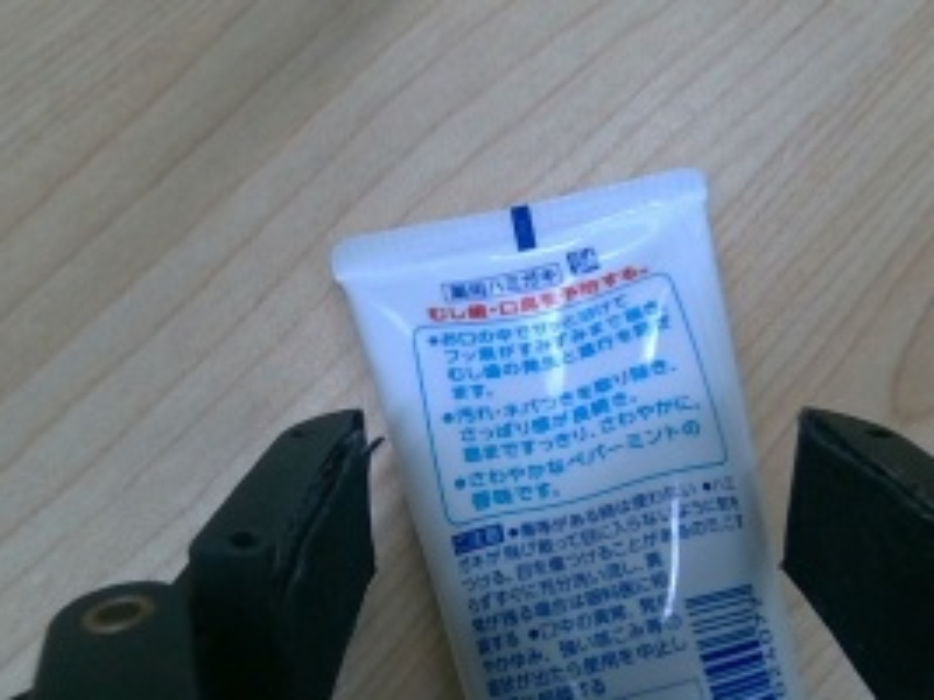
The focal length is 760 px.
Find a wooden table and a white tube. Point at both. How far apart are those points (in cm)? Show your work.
Wooden table: at (22, 211), depth ≈ 13.0 cm
White tube: at (582, 526), depth ≈ 10.5 cm
Offset in the image plane ≈ 10.6 cm
Depth offset = 13.0 - 10.5 = 2.5 cm
Distance = √(offset in the image plane² + depth offset²) = √(10.6² + 2.5²) = 10.9 cm
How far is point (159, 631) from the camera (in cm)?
6.3
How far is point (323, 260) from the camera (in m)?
0.130
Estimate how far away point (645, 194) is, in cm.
12.3
